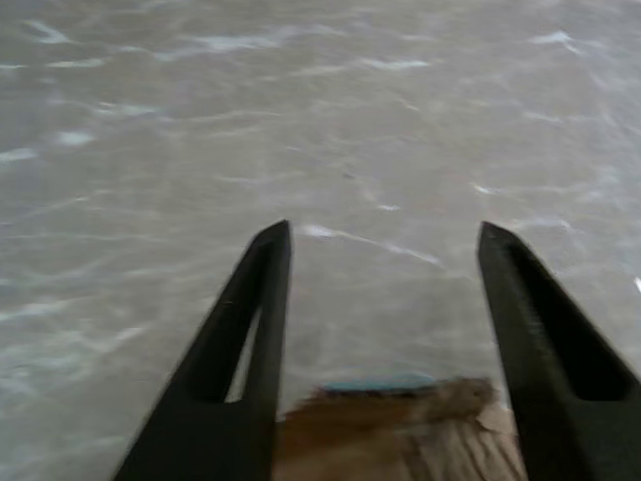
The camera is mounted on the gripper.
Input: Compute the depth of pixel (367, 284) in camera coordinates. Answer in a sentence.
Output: The camera is separated from pixel (367, 284) by 14.0 centimeters.
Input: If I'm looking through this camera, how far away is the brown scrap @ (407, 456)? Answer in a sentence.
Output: The brown scrap @ (407, 456) has a depth from the camera of 11.1 centimeters.
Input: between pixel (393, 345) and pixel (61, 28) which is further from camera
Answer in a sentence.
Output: Between pixel (393, 345) and pixel (61, 28), the one lying at greater depth is pixel (61, 28).
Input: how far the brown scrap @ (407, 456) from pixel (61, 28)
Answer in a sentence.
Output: The real-world distance between the brown scrap @ (407, 456) and pixel (61, 28) is approximately 18.5 centimeters.
